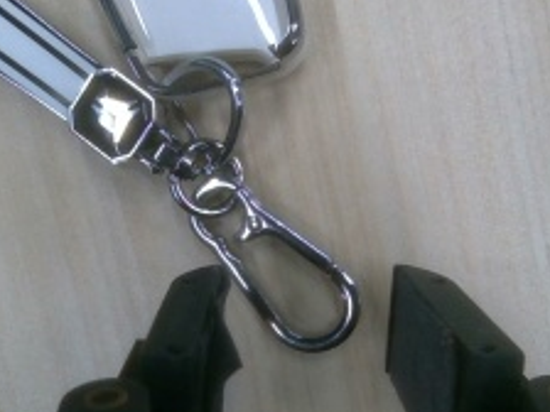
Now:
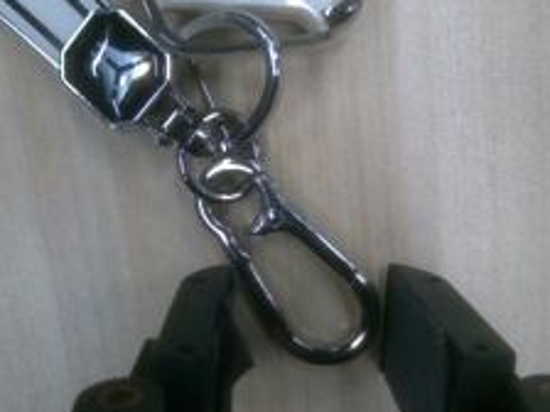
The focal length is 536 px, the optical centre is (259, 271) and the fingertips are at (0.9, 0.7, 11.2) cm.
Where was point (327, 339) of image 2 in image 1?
[318, 329]
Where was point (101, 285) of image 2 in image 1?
[120, 302]
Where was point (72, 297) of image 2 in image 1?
[96, 315]
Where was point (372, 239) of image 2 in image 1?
[348, 236]
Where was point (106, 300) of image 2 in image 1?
[125, 315]
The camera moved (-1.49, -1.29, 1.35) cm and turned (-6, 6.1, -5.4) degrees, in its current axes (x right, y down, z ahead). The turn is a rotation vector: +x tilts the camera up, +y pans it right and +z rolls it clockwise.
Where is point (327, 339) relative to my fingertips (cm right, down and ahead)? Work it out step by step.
Match in image 1: (318, 329)
Lens distortion: small
Without the rotation = (318, 329) rotated by (6, -6.1, 5.4) degrees = (258, 275)
Parallax in x = 258 - 327 = -69 px
Pixels from centre = 258 - 259 = -1 px
Depth = (focal length * move right - pixels from centre * move ahead) / parallax = (536 * (-1.49) - (-1) * 1.35) / (-69) = (-798.64 - (-1.35)) / (-69) = -797.29 / (-69) = 11.6 cm
Right of the camera = (x - centre x) * depth / focal length = (327 - 259) * 11.6 / 536 = 1.5 cm
Down from the camera = (y - centre y) * depth / focal length = (339 - 271) * 11.6 / 536 = 1.5 cm
From the fingertips = (right, down, depth) - fingertips = (1.5, 1.5, 11.6) - (0.9, 0.7, 11.2) = (0.6, 0.8, 0.4) cm
Would closing now pinch that exact spot? yes
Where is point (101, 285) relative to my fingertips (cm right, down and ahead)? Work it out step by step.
Match in image 1: (120, 302)
Lens distortion: small
Without the rotation = (120, 302) rotated by (6, -6.1, 5.4) degrees = (57, 229)
Parallax in y = 229 - 285 = -56 px
Pixels from centre = 229 - 271 = -42 px
Depth = (focal length * move down - pixels from centre * move ahead) / parallax = (536 * (-1.29) - (-42) * 1.35) / (-56) = (-691.44 - (-56.7)) / (-56) = -634.74 / (-56) = 11.3 cm
Right of the camera = (x - centre x) * depth / focal length = (101 - 259) * 11.3 / 536 = -3.3 cm
Down from the camera = (y - centre y) * depth / focal length = (285 - 271) * 11.3 / 536 = 0.3 cm
From the fingertips = (right, down, depth) - fingertips = (-3.3, 0.3, 11.3) - (0.9, 0.7, 11.2) = (-4.2, -0.4, 0.1) cm
Would closing now pinch that exact spot? maybe
